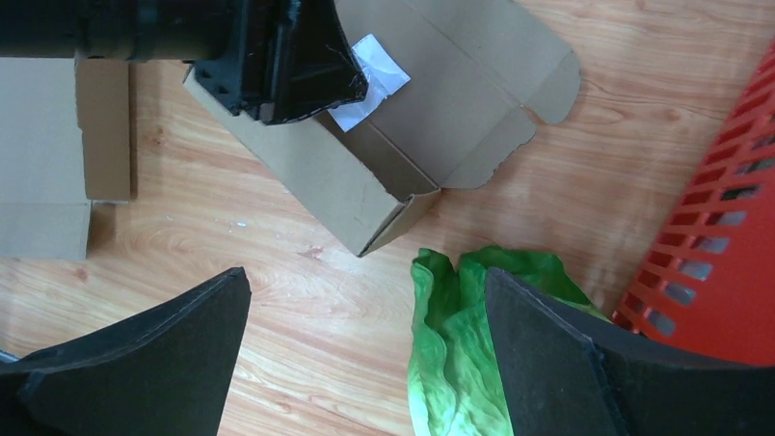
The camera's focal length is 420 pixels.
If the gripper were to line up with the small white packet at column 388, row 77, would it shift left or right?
Right
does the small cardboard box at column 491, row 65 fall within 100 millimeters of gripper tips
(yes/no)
No
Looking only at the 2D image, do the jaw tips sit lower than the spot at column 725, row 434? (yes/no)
No
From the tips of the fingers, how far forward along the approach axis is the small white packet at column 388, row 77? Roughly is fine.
Approximately 9 inches
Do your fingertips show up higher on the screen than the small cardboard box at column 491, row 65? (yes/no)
No
